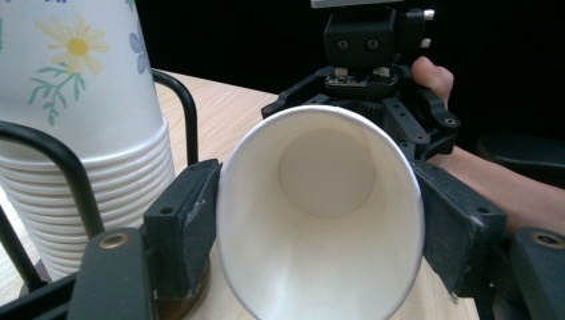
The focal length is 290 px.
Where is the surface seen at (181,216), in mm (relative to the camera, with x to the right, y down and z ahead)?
(-23, 13, 66)

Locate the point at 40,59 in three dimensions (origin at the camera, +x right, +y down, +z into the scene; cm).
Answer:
(-8.1, -3.4, 9.6)

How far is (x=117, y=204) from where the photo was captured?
0.129 meters

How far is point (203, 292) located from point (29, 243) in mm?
134

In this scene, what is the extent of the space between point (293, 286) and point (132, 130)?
92 mm

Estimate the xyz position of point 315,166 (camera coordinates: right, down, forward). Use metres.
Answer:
(0.013, 0.002, 0.117)

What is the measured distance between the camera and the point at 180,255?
66 mm

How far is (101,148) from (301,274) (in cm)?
9.2

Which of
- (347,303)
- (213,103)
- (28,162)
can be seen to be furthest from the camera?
(213,103)

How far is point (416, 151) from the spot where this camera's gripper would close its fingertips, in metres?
0.070

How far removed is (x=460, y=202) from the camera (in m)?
0.066

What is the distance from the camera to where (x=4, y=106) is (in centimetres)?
10.1

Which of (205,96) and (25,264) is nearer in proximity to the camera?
(25,264)

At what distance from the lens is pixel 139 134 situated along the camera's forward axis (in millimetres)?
127

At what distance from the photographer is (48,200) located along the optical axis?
11.8cm

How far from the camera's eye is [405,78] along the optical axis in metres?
0.197

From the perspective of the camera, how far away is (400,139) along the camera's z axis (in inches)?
6.31

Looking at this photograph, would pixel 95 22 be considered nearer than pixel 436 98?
Yes

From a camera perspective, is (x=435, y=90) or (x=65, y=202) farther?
(x=435, y=90)

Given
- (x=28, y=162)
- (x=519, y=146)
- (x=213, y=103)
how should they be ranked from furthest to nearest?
(x=213, y=103), (x=519, y=146), (x=28, y=162)

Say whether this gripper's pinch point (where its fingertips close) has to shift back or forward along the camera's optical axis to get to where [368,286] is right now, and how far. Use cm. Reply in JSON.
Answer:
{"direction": "back", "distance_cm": 2.7}

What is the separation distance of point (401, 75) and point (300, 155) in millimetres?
126

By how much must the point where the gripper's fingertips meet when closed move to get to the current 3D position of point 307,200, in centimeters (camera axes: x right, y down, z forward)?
(0.1, 1.0, 1.1)

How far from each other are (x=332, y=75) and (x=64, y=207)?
0.582 feet

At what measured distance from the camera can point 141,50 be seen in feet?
0.416

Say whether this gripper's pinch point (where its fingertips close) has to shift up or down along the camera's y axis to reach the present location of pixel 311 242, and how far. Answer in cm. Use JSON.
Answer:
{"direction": "down", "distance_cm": 2.4}

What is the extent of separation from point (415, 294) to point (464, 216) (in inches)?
7.21
